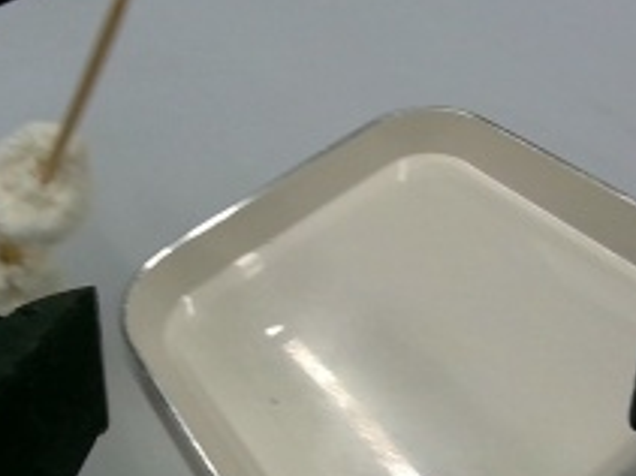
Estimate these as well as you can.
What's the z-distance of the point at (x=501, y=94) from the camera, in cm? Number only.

28.6

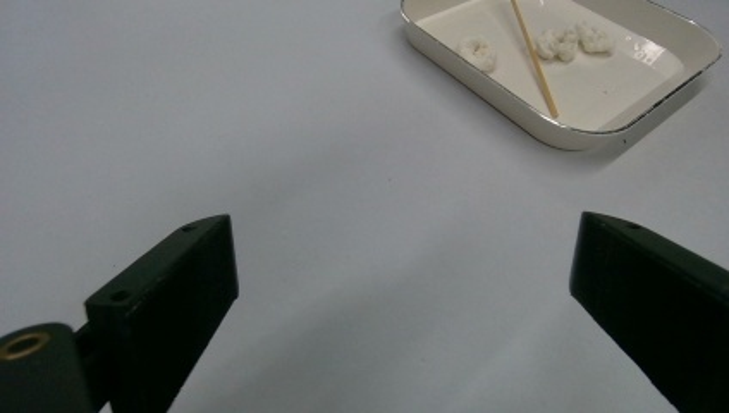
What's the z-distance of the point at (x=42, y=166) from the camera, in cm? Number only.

16.7

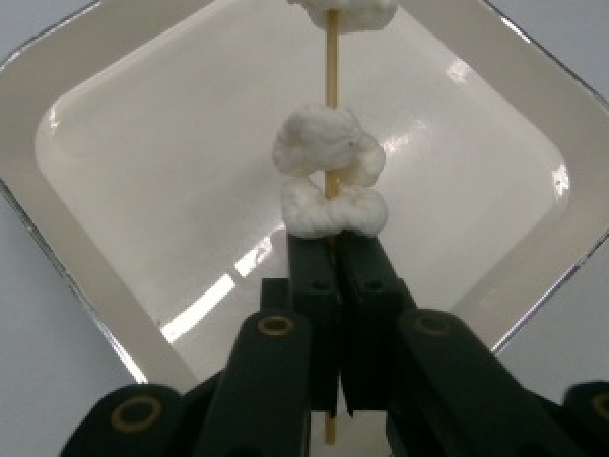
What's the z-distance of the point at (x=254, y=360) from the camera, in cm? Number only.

6.1

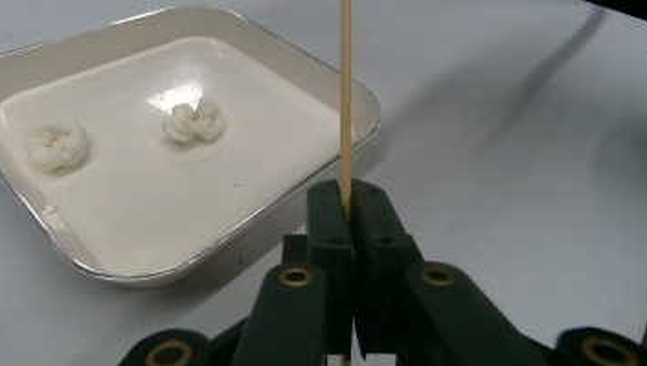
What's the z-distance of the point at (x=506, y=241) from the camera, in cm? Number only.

17.3

